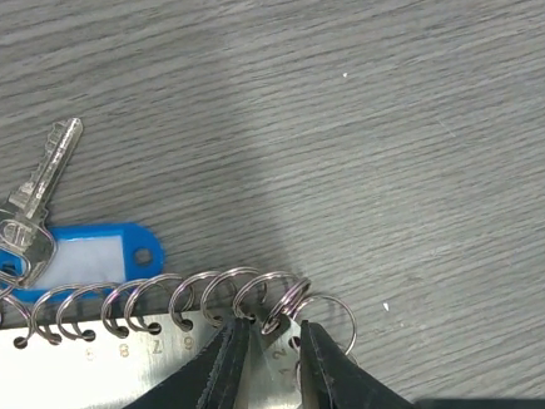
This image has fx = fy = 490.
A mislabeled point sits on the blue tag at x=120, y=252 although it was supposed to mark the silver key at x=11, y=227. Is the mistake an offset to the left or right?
right
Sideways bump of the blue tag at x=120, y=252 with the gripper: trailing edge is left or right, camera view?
right
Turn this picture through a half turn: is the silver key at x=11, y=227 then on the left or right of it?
right
